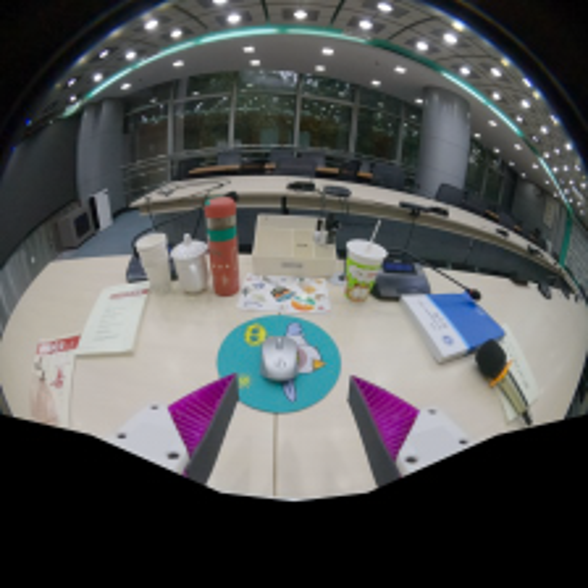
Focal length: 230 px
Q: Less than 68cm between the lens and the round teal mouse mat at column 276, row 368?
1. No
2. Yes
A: 2.
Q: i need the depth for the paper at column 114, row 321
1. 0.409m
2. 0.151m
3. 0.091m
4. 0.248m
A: 1.
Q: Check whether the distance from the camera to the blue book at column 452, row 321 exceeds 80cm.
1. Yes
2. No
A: 2.
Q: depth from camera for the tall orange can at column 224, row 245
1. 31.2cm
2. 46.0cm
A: 2.
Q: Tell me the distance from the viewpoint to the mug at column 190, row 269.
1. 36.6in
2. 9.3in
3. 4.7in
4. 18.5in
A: 4.
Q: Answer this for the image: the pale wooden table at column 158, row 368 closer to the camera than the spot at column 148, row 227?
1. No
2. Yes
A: 2.
